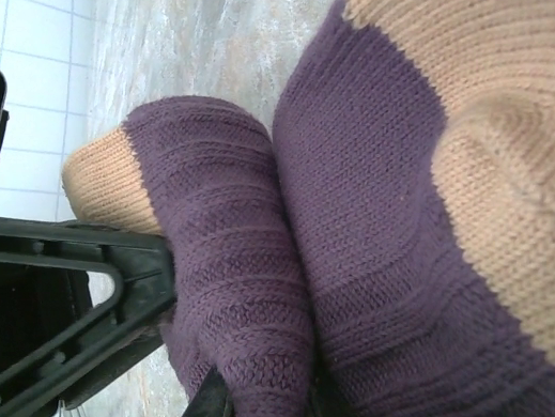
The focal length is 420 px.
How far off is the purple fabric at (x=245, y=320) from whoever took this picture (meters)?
About 0.076 m.
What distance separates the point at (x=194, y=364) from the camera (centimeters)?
It's about 8.4 cm away.
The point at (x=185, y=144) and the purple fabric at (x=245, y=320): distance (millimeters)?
Estimated: 43 mm.
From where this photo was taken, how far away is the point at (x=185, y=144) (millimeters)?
Roughly 96 mm.
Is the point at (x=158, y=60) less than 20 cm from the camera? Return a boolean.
false
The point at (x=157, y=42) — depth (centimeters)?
Its depth is about 27.5 cm.
